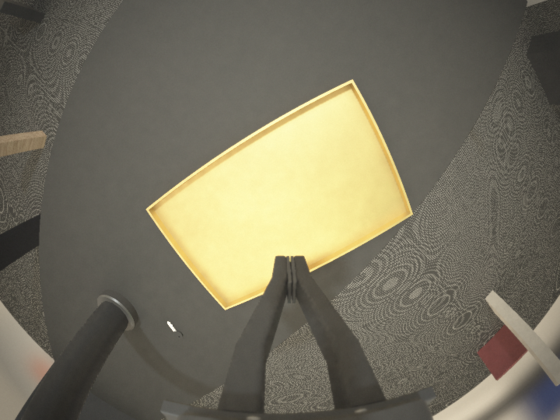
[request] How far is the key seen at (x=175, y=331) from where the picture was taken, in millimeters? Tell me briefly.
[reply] Roughly 346mm.
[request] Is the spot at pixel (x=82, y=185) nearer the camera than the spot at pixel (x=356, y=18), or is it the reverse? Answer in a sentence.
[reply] The spot at pixel (x=356, y=18) sits closer.
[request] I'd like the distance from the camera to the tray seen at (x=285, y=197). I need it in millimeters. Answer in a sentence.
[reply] It's roughly 269mm from the lens.
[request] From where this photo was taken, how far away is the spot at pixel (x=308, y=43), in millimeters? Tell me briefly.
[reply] Around 215mm.
